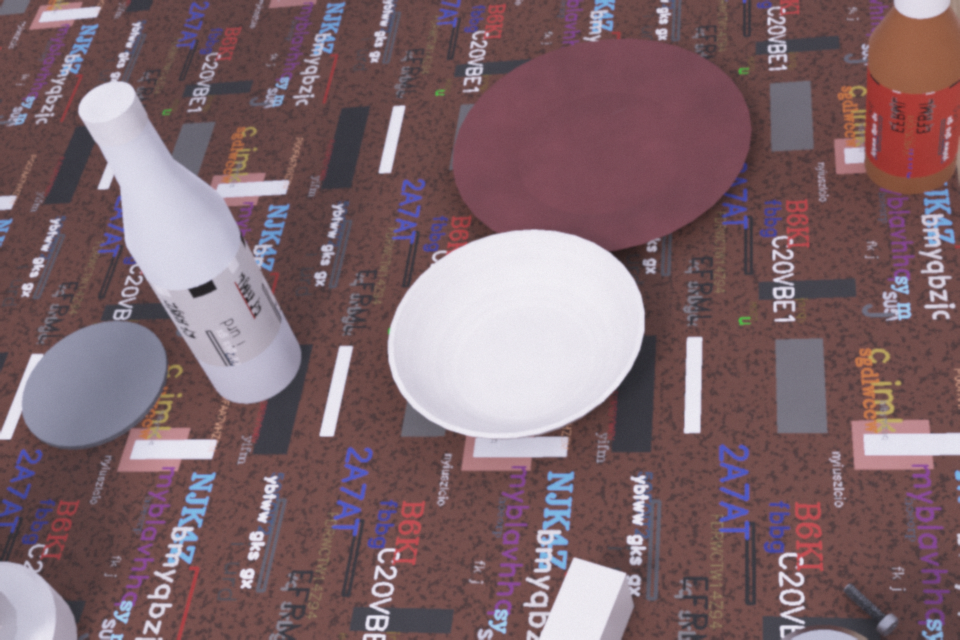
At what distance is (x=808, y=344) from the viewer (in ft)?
2.526

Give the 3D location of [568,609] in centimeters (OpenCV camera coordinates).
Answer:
(4.4, 14.5, 65.7)

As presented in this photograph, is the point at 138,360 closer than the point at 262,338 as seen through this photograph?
No

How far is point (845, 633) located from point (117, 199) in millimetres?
649

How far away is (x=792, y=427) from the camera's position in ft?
2.421

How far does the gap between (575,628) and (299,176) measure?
432 millimetres

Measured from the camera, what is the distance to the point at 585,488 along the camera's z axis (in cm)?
74.1

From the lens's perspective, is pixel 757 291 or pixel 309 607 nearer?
pixel 309 607

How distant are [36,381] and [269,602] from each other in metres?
0.251

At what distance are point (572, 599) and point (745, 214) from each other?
0.993 ft

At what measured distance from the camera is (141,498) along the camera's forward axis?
799 millimetres

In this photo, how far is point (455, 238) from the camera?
34.61 inches

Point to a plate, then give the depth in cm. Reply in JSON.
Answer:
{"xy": [603, 143], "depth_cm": 90.0}

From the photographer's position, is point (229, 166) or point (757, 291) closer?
point (757, 291)

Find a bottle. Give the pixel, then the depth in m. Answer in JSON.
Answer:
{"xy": [193, 254], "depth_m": 0.722}

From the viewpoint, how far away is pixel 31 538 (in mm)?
798

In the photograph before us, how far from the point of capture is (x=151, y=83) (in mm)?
1050

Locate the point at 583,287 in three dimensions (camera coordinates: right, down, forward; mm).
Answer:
(64, -20, 811)

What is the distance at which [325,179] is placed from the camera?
94.0cm
